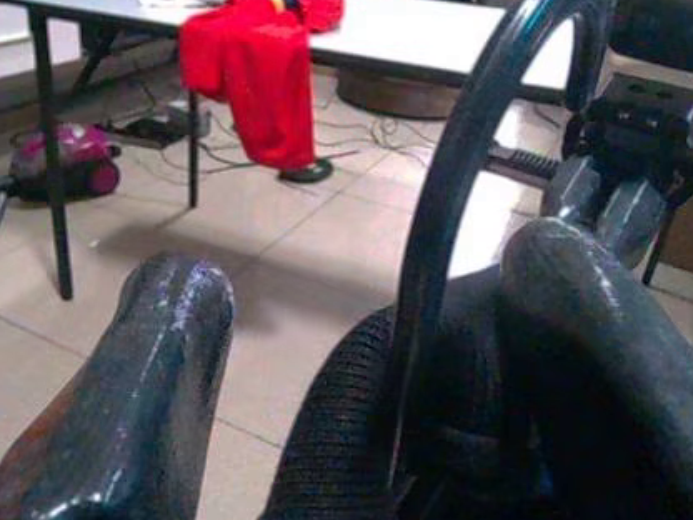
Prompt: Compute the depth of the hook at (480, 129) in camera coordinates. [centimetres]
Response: 8.4 centimetres or so.

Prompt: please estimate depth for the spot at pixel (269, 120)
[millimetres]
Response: It's about 1067 millimetres away.

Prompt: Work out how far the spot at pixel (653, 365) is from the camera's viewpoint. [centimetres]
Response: 6.8 centimetres from the camera.

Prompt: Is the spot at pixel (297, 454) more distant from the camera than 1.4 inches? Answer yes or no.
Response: Yes.

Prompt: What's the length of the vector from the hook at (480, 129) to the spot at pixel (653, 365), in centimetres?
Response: About 3.4 centimetres, straight-line.

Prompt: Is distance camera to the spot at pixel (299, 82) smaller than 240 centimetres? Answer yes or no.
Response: Yes.

